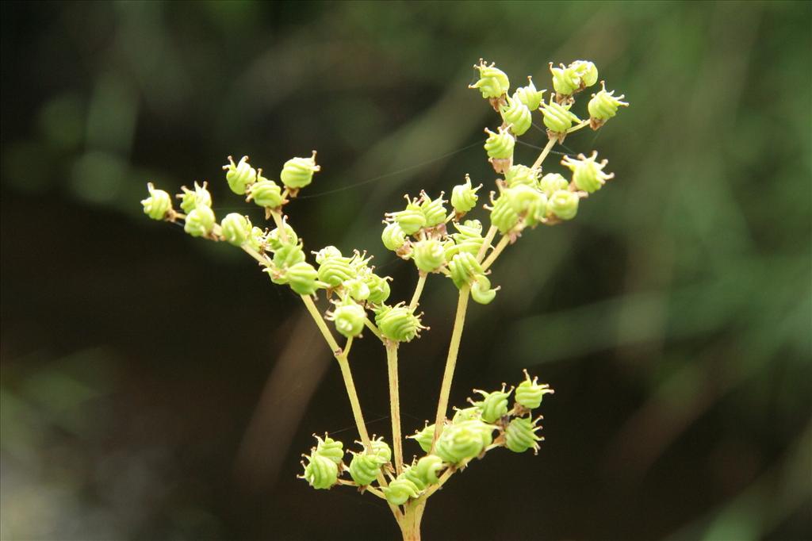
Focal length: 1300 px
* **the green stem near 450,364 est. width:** 0.1 centimetres.
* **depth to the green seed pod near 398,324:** 13.2 centimetres.
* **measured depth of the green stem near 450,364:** 12.8 centimetres.
